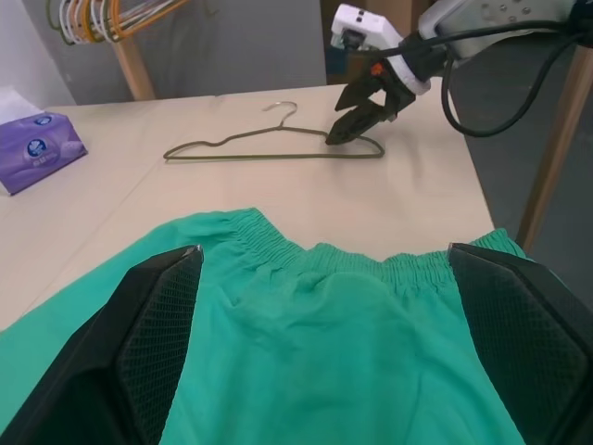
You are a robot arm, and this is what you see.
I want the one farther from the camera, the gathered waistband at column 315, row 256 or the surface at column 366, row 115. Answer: surface at column 366, row 115
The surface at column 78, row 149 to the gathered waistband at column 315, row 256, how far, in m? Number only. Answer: 0.459
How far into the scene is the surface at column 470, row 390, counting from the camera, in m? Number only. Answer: 0.182
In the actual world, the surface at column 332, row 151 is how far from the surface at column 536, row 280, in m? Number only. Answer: 0.366
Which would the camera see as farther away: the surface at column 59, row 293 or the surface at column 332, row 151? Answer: surface at column 332, row 151
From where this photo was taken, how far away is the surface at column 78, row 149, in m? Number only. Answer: 0.544
